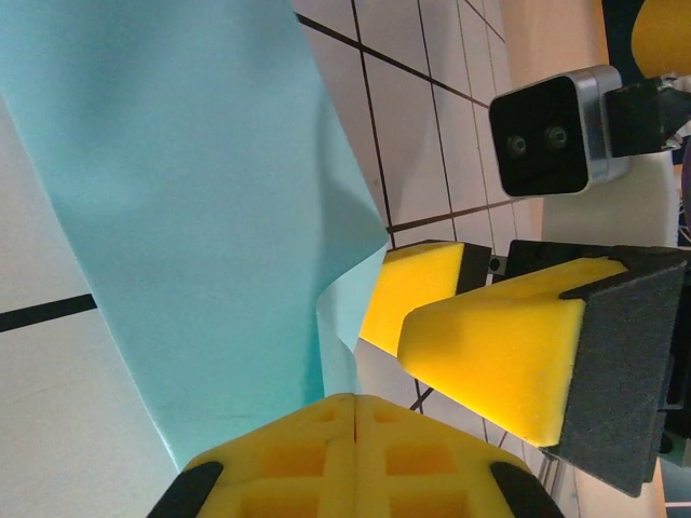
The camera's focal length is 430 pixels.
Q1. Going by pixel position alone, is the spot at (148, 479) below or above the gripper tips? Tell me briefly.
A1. In the photo, the spot at (148, 479) is below the gripper tips.

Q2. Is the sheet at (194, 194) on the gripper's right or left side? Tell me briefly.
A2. Going by the photo, left.

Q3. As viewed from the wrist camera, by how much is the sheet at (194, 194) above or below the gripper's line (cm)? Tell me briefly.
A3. Roughly 3.2 cm up.

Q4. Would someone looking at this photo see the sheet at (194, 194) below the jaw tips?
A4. No.

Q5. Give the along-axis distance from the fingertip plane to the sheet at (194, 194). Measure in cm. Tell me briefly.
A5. Around 5.9 cm forward.

